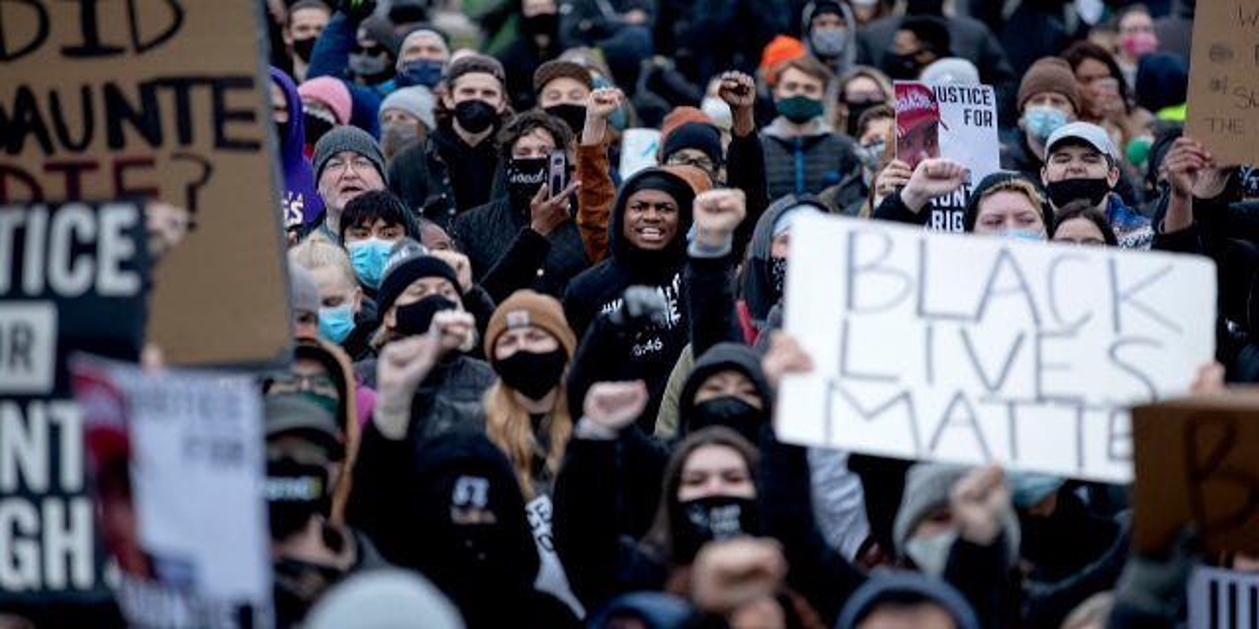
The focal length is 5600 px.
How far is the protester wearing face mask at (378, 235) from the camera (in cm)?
1999.2
